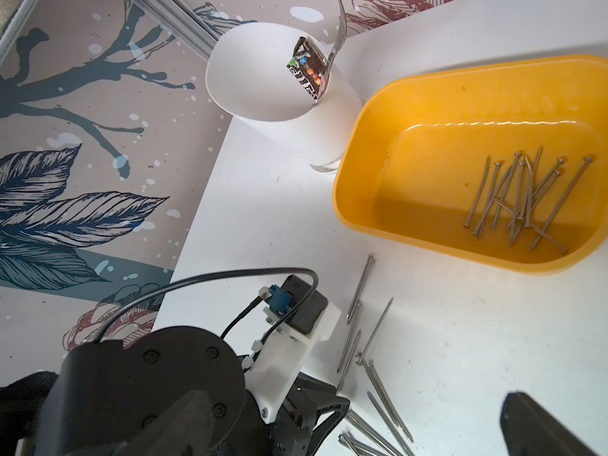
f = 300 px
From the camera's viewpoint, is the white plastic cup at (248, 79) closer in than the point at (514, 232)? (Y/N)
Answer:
N
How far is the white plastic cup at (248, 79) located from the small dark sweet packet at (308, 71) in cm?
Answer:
7.3
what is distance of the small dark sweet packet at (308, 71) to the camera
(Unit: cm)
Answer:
38.1
